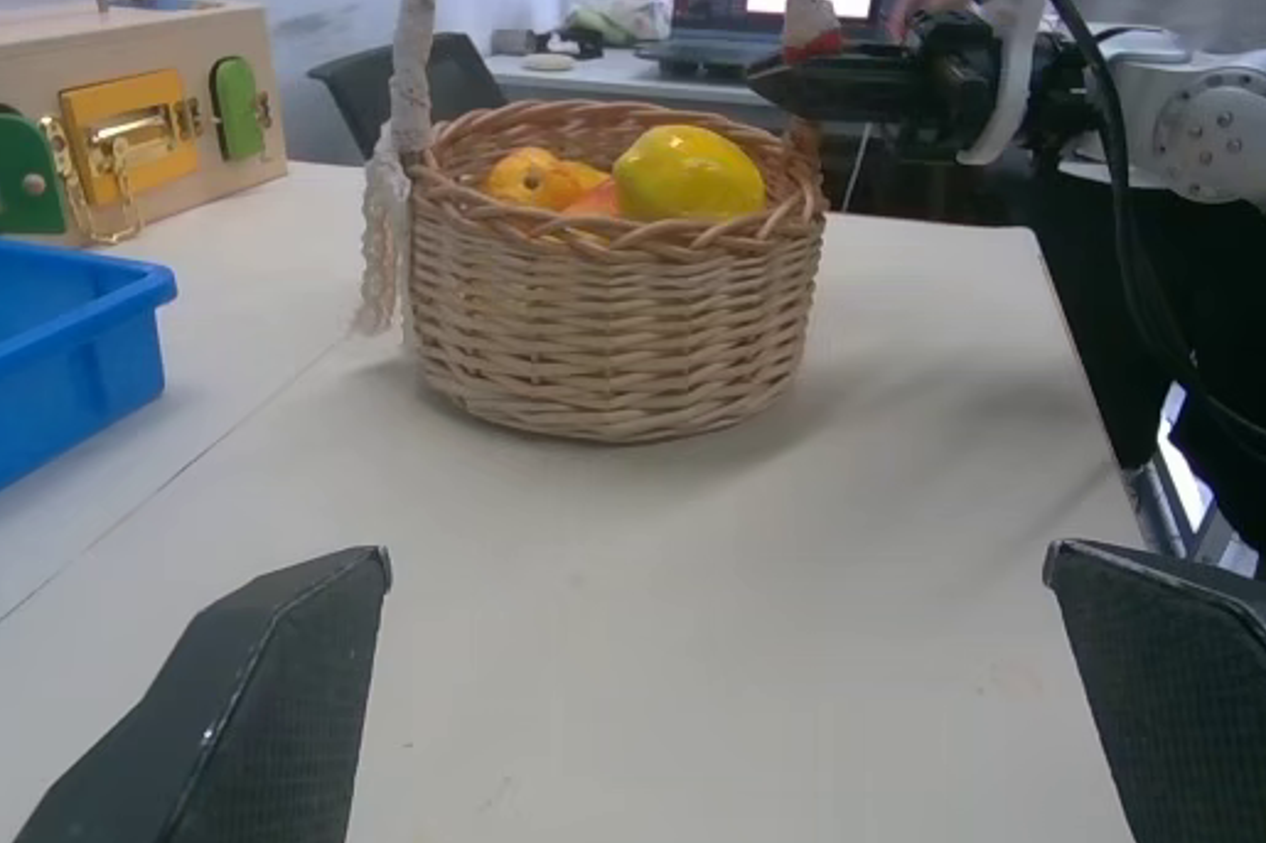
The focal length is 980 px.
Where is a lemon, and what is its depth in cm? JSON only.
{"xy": [684, 170], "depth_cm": 42.8}
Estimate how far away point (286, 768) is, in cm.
7.2
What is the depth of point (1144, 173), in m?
0.406
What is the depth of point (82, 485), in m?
0.386
